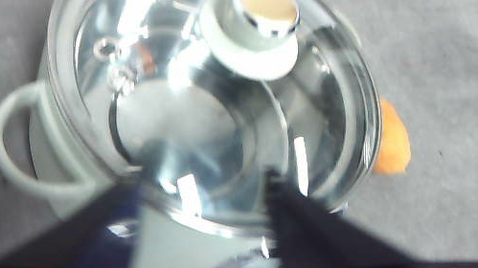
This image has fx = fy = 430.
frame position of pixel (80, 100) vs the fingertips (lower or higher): Higher
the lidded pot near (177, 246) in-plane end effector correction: Left by 15 mm, down by 104 mm
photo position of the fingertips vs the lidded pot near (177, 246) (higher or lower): Higher
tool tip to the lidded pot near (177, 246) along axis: 96 mm
